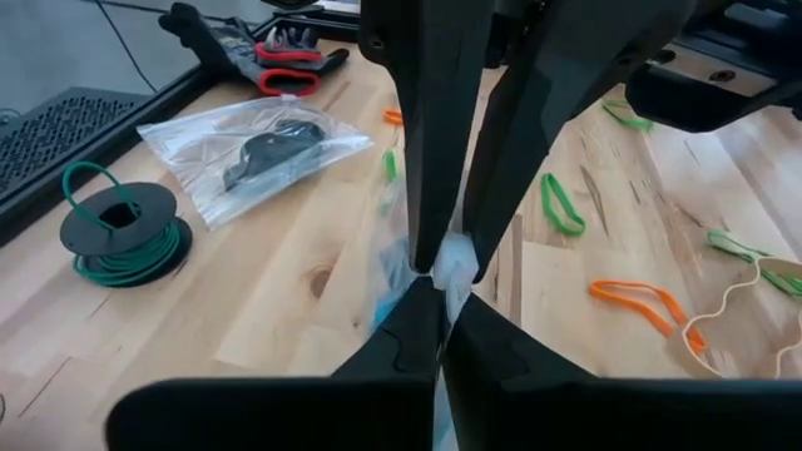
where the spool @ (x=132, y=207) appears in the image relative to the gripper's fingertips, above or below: above
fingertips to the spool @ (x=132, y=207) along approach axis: 16.1 cm
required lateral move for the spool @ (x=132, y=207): left
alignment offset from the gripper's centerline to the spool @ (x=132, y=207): 19.3 cm left; 2.3 cm down
